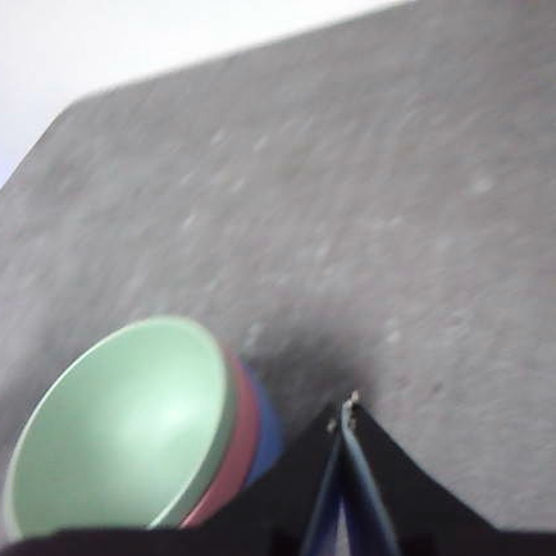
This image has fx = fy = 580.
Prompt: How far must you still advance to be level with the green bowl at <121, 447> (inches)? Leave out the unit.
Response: 8.4

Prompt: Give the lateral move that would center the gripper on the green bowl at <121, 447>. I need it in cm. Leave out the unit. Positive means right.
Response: -14.8

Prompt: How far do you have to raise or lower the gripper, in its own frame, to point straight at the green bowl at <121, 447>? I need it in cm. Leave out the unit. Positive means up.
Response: -15.6

